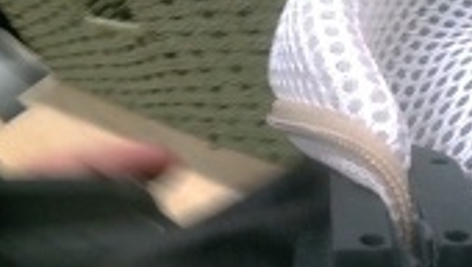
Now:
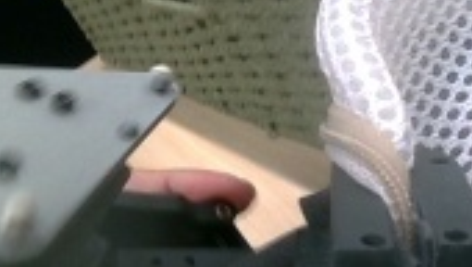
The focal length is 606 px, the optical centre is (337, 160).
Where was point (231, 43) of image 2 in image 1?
[169, 59]
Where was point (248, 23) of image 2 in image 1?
[182, 40]
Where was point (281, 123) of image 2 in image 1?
[221, 135]
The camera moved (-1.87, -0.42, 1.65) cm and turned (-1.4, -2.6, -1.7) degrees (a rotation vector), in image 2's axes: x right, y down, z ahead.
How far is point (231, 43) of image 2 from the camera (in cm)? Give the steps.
Same point in image 1: (169, 59)
Lens distortion: small
Corrected for the turn = (169, 59) rotated by (1.4, 2.6, 1.7) degrees = (201, 40)
Disparity in x = 201 - 231 = -30 px
Pixels from centre = 201 - 337 = -136 px
Depth = (focal length × move right - pixels from centre × move ahead) / disparity = (606 × (-1.87) - (-136) × 1.65) / (-30) = (-1133.22 - (-224.4)) / (-30) = -908.82 / (-30) = 30.3 cm
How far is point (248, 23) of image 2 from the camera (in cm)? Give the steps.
Same point in image 1: (182, 40)
Lens distortion: small
Corrected for the turn = (182, 40) rotated by (1.4, 2.6, 1.7) degrees = (214, 22)
Disparity in x = 214 - 248 = -34 px
Pixels from centre = 214 - 337 = -123 px
Depth = (focal length × move right - pixels from centre × move ahead) / disparity = (606 × (-1.87) - (-123) × 1.65) / (-34) = (-1133.22 - (-202.95)) / (-34) = -930.27 / (-34) = 27.4 cm
